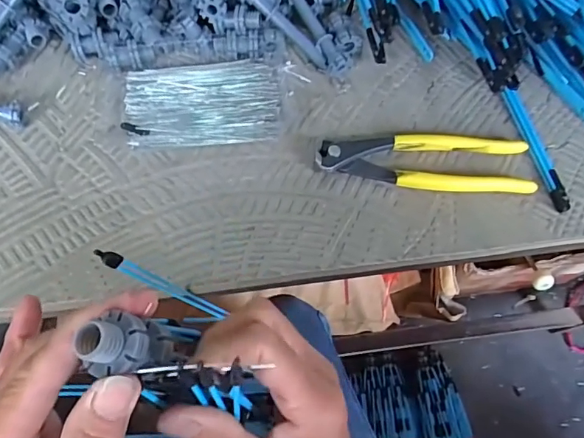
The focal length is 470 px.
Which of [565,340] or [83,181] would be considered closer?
[83,181]

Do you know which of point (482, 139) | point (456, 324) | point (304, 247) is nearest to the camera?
point (304, 247)

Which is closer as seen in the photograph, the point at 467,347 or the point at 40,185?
the point at 40,185

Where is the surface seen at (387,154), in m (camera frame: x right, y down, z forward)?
(0.076, -0.052, 0.377)

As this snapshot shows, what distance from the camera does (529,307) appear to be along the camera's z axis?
3.496 feet

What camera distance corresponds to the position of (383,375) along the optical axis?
0.932 m

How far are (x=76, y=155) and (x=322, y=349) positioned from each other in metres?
0.345

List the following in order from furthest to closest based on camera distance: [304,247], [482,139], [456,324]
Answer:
[456,324]
[482,139]
[304,247]

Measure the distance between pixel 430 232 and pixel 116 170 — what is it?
0.789 feet

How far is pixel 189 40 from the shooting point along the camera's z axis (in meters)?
0.392

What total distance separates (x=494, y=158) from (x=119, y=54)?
1.032 feet

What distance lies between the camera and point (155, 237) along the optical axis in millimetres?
340

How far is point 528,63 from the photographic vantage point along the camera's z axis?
1.346 ft

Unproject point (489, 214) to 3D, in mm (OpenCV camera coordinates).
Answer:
(149, -3, 356)

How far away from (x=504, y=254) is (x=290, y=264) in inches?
6.21

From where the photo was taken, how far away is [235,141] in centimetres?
37.8

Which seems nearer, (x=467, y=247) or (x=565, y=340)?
(x=467, y=247)

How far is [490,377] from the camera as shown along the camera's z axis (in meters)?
1.010

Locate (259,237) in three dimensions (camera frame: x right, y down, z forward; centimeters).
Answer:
(-2.4, 1.3, 34.3)

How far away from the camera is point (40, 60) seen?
15.84 inches

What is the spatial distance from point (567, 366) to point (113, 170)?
1054 millimetres

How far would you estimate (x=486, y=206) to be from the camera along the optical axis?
14.11 inches

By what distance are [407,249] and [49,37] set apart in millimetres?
348
